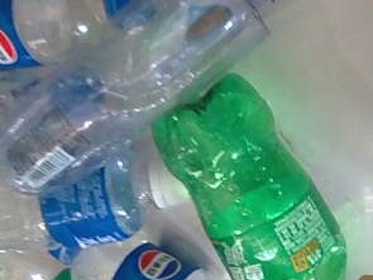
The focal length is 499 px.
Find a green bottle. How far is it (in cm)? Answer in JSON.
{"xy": [249, 198], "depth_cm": 23.7}
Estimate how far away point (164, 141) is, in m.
0.254
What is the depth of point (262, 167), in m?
0.238
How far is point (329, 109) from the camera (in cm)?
25.8
